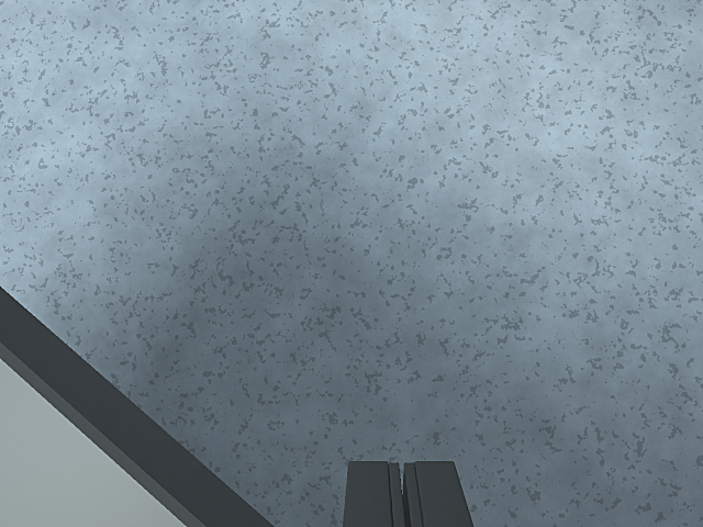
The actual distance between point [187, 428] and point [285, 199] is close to 35.9 cm.
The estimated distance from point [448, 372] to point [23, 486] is 64.0 cm.
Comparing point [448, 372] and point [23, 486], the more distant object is point [448, 372].
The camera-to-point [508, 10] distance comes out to 78.8 cm.
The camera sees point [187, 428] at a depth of 72.3 cm.
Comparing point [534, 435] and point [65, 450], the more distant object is point [534, 435].
